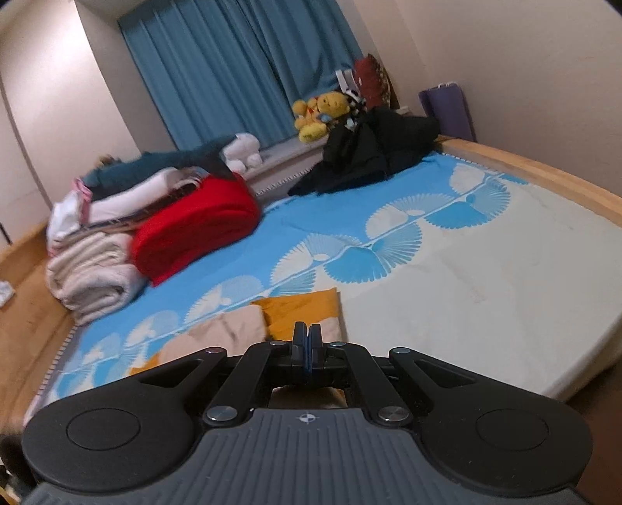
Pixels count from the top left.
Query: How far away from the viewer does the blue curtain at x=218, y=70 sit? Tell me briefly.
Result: The depth is 173 cm.
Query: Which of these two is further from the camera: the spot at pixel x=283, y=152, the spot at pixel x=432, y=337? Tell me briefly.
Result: It would be the spot at pixel x=283, y=152.
